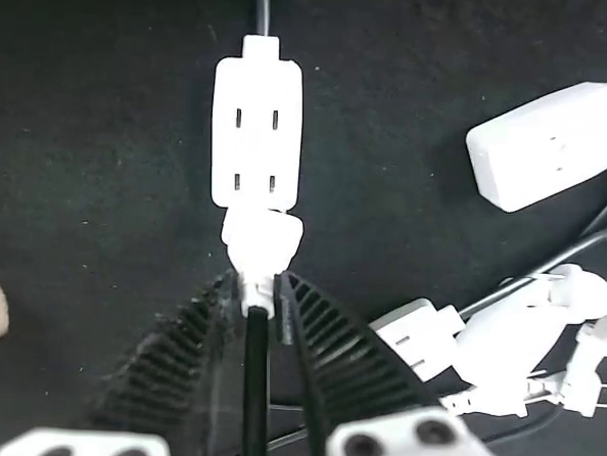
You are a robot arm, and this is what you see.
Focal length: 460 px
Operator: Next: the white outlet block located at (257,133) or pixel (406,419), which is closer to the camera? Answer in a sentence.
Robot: Out of the white outlet block located at (257,133) and pixel (406,419), closest to the camera is pixel (406,419).
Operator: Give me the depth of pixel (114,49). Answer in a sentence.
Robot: Along the camera's viewing axis, pixel (114,49) is 154 millimeters out.
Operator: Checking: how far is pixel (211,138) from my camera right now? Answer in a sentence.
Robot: From the lens, pixel (211,138) is about 171 millimeters away.
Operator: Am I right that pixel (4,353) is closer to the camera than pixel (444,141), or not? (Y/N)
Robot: N.
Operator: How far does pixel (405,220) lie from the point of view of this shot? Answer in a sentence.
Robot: From the lens, pixel (405,220) is about 192 millimeters away.
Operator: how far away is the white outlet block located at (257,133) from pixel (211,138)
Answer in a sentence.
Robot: As the crow flies, pixel (211,138) to the white outlet block located at (257,133) is 28 millimeters.
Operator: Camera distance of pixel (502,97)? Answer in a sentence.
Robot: Seen from the camera, pixel (502,97) lies at a depth of 172 millimeters.
